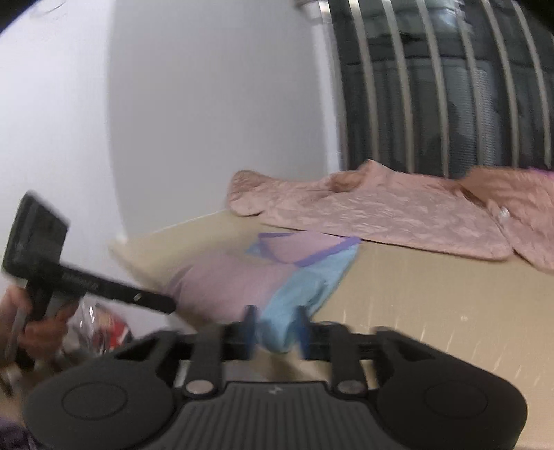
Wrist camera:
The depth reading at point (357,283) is 29 cm.
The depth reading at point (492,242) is 31 cm.
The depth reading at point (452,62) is 57 cm.
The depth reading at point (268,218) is 57 cm.
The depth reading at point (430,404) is 4 cm.
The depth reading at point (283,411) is 5 cm.
